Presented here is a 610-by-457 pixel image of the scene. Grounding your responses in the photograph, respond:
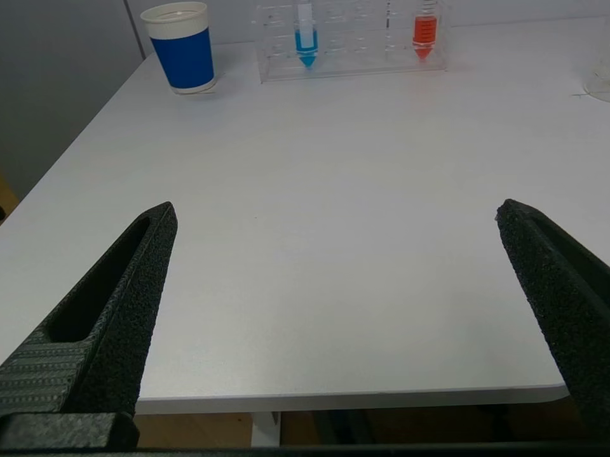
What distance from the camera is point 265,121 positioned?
451 mm

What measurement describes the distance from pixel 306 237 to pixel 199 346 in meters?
0.109

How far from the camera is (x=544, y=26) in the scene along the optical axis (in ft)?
1.966

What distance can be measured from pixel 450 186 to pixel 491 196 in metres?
0.032

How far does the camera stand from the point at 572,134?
0.377 meters

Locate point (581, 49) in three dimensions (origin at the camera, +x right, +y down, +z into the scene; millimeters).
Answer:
(360, -233, 523)

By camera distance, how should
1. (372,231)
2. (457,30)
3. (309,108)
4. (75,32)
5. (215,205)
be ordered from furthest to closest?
(75,32), (457,30), (309,108), (215,205), (372,231)

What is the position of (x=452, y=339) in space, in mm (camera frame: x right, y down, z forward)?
(85, 64, 235)

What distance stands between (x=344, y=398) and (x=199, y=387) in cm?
8.1

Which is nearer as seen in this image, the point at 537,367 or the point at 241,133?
the point at 537,367

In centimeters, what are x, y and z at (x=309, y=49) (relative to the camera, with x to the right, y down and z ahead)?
(0.5, -23.1, 52.5)

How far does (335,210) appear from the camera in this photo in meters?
0.329

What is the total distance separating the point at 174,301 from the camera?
0.907 ft

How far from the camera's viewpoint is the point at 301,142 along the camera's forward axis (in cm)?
41.1

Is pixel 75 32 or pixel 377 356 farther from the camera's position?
pixel 75 32

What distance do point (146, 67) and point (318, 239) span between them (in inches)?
18.21

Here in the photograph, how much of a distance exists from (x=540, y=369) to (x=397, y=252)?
0.364ft

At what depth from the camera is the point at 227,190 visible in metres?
0.362

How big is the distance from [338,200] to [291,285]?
0.093 m

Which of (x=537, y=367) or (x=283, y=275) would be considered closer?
(x=537, y=367)

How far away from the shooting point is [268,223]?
0.325m

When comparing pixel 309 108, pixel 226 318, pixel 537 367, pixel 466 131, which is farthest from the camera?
pixel 309 108

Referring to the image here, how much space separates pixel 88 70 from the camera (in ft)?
2.568
